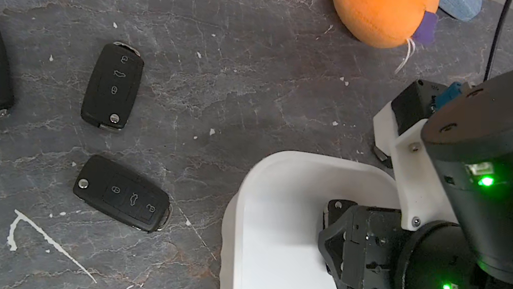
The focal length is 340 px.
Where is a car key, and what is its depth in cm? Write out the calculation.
Pixel: (116, 191)
Opposite edges: (80, 171), (167, 219)
Apparent size = sqrt((167 - 80)^2 + (219 - 171)^2) = 99 px
True size: about 6.8 cm
Depth = focal length * true size / apparent size = 340 * 6.8 / 99 = 23.4 cm
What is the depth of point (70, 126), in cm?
25.8
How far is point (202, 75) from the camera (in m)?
0.31
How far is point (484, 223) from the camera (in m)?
0.12
